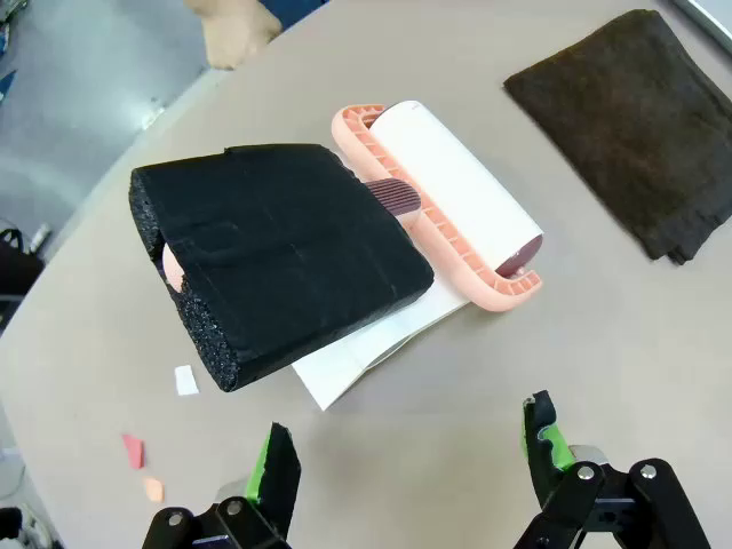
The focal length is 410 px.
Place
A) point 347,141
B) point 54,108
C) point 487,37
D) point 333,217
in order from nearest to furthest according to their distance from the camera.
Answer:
point 333,217, point 347,141, point 487,37, point 54,108

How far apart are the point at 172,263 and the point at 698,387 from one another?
0.295m

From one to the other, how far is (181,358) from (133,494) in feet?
0.400

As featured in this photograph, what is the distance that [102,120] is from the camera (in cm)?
108.1

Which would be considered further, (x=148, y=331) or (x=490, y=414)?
(x=148, y=331)

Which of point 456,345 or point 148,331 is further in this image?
point 148,331

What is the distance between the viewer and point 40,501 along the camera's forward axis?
269 millimetres

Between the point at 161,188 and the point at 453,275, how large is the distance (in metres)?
0.128

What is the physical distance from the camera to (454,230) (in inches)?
7.44

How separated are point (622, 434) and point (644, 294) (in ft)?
0.286

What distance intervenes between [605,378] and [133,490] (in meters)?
0.340

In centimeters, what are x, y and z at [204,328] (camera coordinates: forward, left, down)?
(11.0, 4.6, 1.4)

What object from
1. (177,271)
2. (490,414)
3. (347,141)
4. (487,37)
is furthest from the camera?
(487,37)

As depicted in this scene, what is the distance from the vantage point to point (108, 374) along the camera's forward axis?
0.897ft

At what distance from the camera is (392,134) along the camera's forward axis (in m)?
0.205

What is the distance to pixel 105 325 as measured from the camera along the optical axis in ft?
0.920

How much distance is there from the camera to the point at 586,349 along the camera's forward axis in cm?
22.1

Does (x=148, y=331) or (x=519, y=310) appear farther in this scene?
(x=148, y=331)

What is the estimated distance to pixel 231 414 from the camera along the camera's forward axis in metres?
0.252

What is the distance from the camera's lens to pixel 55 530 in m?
0.261

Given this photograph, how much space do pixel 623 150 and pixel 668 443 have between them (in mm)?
193

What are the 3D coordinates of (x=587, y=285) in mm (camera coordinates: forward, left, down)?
(227, -134, 3)

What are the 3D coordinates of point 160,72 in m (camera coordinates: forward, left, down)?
(1.085, 0.650, -0.657)
